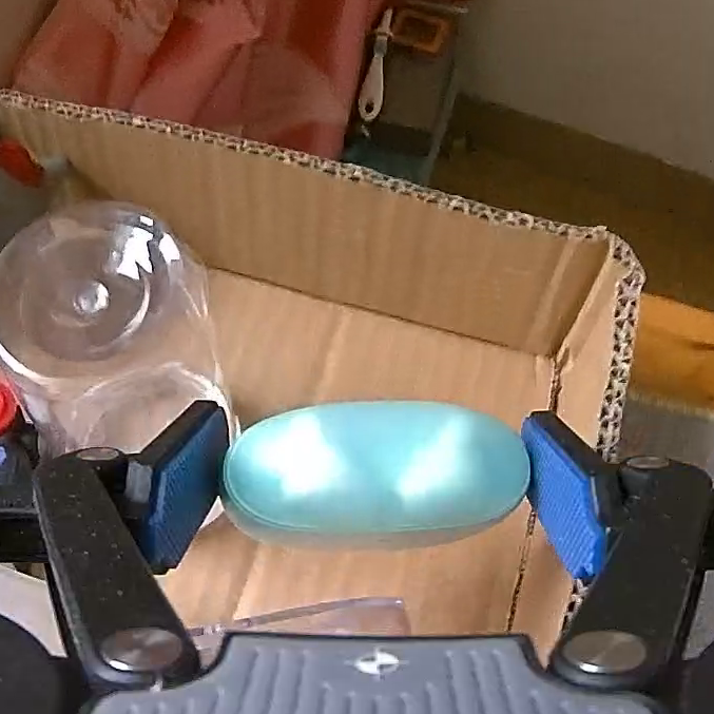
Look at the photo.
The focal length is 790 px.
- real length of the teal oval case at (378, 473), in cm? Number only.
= 5.0
